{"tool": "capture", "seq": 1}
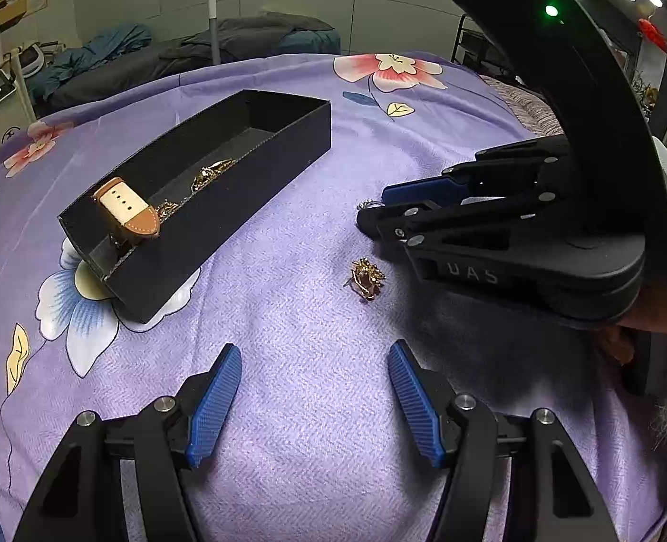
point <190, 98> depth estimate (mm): 309
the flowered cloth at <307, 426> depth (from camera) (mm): 103
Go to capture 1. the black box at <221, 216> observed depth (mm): 154
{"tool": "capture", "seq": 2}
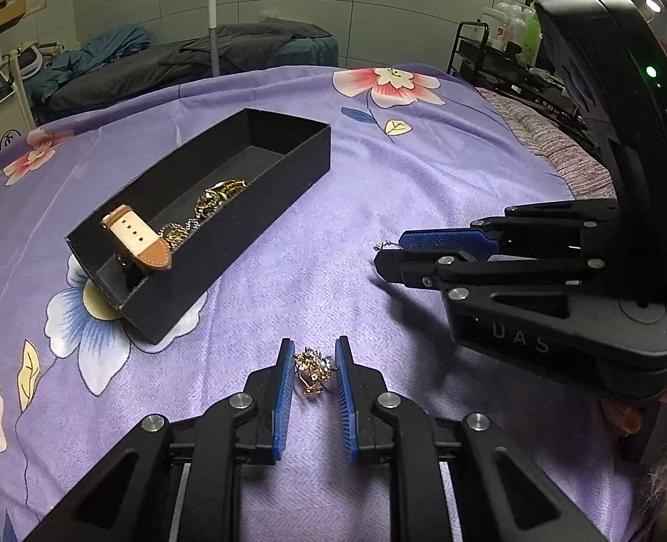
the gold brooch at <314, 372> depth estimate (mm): 126
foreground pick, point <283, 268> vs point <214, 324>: point <214, 324>
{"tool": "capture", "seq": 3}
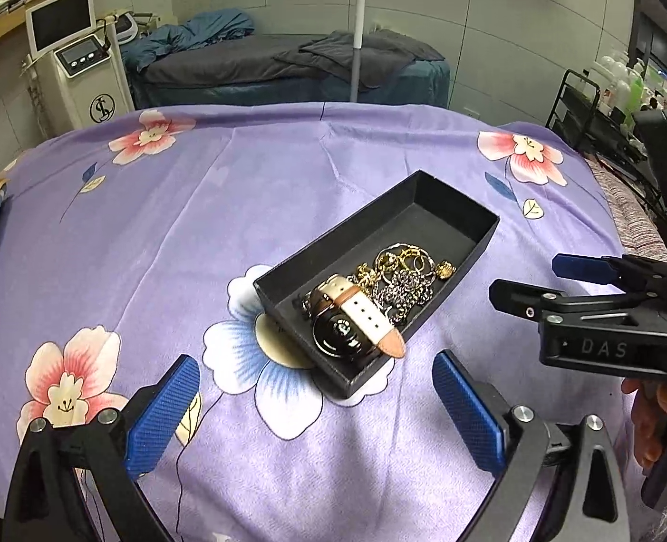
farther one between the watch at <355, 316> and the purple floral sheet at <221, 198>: purple floral sheet
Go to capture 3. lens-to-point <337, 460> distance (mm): 154
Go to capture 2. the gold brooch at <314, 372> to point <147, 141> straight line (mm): 337
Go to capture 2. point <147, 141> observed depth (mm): 280
